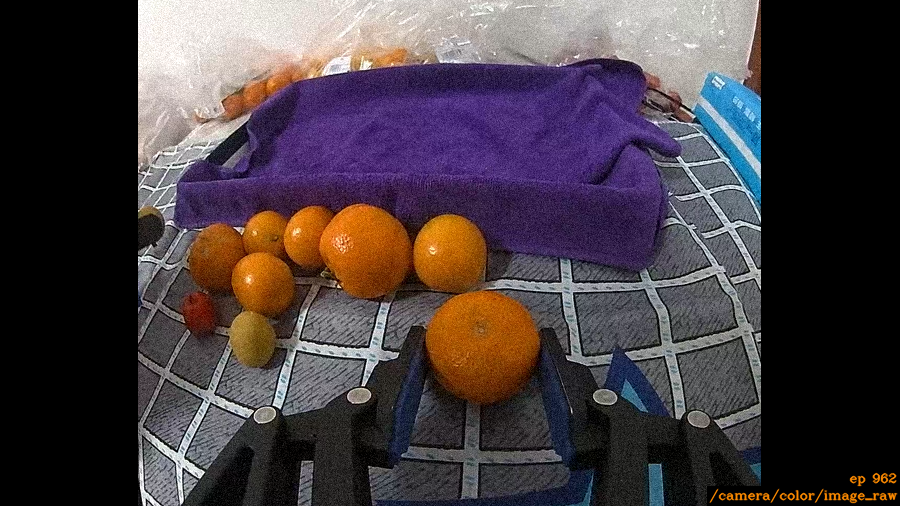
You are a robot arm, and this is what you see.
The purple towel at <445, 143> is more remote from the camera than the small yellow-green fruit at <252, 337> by 0.11 m.
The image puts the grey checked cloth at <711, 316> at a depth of 0.11 m.
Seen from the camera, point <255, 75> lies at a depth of 0.34 m.
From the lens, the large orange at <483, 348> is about 0.09 m away.
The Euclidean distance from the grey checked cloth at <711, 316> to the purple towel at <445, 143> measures 0.20 m.
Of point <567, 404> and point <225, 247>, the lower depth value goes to point <567, 404>.
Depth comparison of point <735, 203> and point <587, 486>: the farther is point <735, 203>.
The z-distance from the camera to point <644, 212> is 0.13 m.
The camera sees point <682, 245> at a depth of 0.14 m.
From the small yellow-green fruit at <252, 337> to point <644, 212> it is 0.19 m.
